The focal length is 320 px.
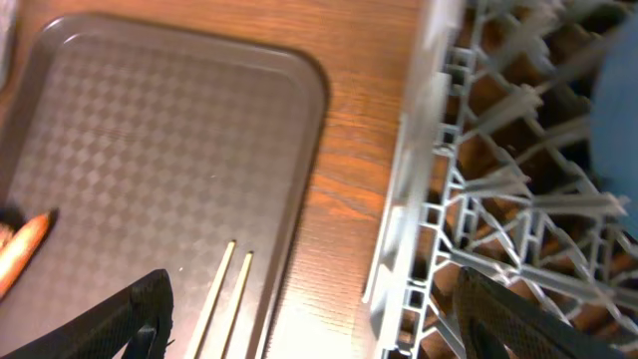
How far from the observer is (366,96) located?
0.957ft

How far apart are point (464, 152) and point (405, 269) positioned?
0.476 feet

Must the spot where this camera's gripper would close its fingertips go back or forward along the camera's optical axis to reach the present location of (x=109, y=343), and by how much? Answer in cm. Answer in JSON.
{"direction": "back", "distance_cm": 3.1}

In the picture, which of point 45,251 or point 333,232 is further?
point 45,251

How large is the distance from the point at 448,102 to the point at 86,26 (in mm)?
363

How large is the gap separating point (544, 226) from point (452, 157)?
3.65 inches

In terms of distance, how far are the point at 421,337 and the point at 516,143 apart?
6.99 inches

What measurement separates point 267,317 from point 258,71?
221 millimetres

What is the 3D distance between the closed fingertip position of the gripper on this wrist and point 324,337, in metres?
0.203

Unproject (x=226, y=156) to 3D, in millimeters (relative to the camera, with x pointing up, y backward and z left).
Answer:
(20, -297, 82)

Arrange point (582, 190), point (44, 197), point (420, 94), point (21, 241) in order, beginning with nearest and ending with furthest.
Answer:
1. point (420, 94)
2. point (582, 190)
3. point (21, 241)
4. point (44, 197)

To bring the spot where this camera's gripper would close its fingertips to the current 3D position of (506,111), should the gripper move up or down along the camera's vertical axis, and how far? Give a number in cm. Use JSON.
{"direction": "up", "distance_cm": 7.9}

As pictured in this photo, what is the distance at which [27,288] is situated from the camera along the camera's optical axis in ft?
0.990

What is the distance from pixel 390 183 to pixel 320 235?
7.5 cm

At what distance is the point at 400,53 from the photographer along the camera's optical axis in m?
0.293

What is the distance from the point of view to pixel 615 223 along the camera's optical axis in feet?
0.793

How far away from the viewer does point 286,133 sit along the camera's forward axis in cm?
29.4

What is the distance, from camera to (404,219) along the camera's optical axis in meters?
0.188

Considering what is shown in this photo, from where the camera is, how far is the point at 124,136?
0.310 metres

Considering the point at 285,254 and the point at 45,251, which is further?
the point at 45,251

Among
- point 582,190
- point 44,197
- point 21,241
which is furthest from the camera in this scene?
point 44,197

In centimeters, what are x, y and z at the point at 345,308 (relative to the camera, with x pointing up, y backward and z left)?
(-11.0, -27.2, -2.5)

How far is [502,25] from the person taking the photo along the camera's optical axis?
278 mm

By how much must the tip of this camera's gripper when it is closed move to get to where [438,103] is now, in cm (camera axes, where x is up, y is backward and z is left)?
(7.8, -9.1, -7.1)

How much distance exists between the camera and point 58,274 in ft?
0.986

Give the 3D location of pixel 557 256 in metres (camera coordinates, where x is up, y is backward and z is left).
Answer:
(-0.061, -0.246, -0.186)
